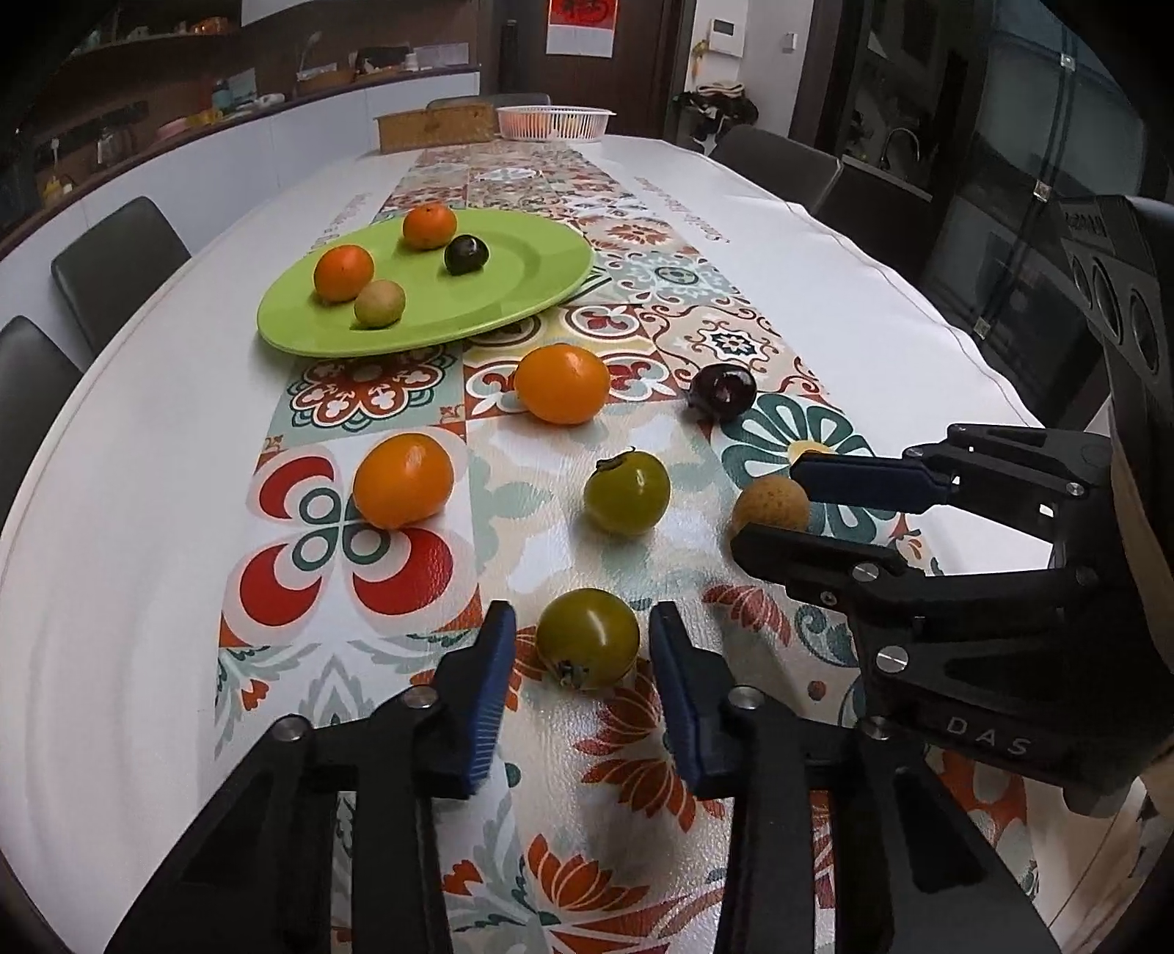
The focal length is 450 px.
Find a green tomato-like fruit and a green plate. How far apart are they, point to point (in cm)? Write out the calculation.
Green tomato-like fruit: pixel (588, 639), depth ≈ 10.8 cm
Green plate: pixel (514, 294), depth ≈ 23.4 cm
Gap across the image ≈ 15.5 cm
Depth gap = 23.4 − 10.8 = 12.6 cm
Straight-line distance = √(gap across the image² + depth gap²) = √(15.5² + 12.6²) = 20.0 cm
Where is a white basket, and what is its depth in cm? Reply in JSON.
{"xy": [555, 122], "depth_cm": 68.9}
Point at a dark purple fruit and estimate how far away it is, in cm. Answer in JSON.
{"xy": [723, 391], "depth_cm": 17.9}
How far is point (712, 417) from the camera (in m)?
0.195
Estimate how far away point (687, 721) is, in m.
0.077
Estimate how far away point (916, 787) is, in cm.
4.8
